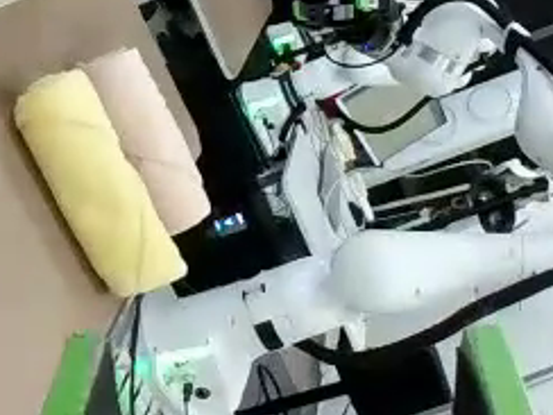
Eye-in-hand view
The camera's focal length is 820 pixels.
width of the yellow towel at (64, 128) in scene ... 0.074 m
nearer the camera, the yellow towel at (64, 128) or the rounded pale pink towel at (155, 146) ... the yellow towel
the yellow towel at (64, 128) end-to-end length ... 0.213 m
